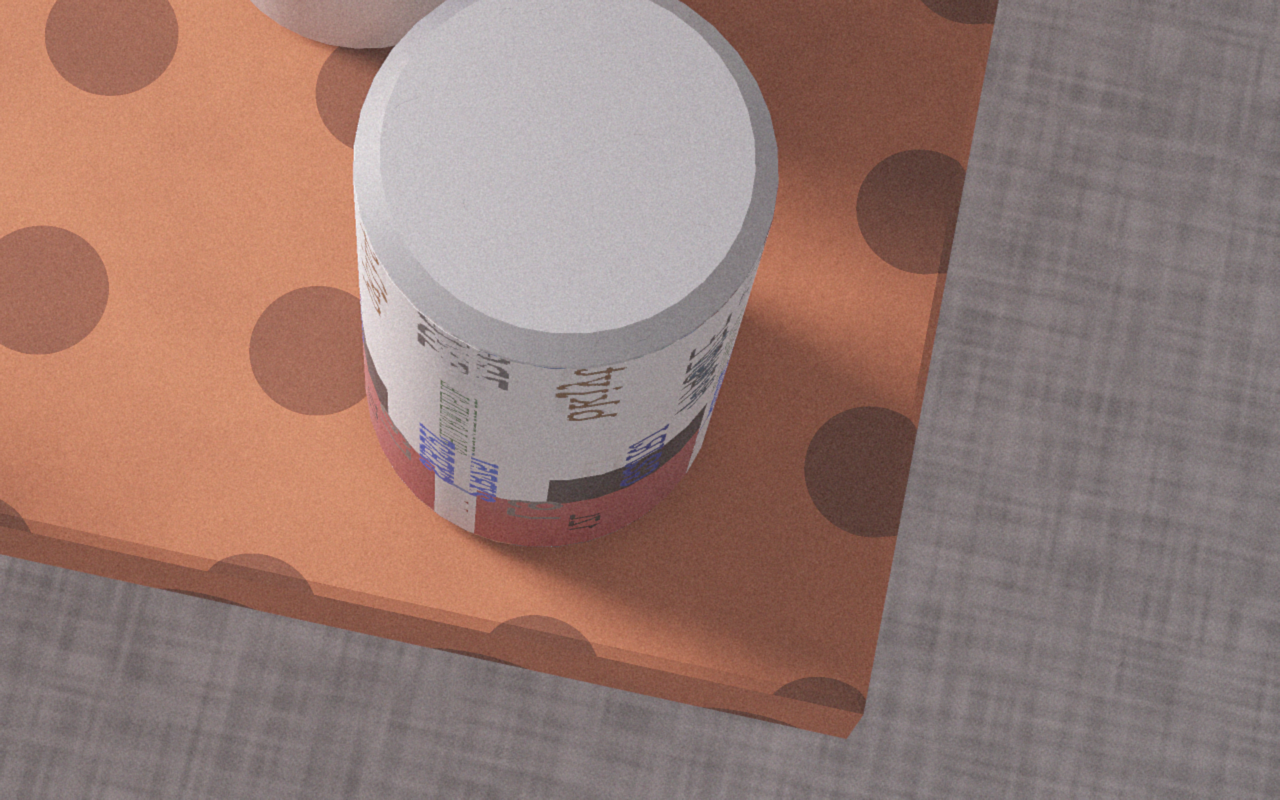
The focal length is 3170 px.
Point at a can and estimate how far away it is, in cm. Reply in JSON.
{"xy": [555, 256], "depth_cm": 48.2}
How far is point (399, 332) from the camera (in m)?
0.505
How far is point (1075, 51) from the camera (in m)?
1.479
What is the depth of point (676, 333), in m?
0.484
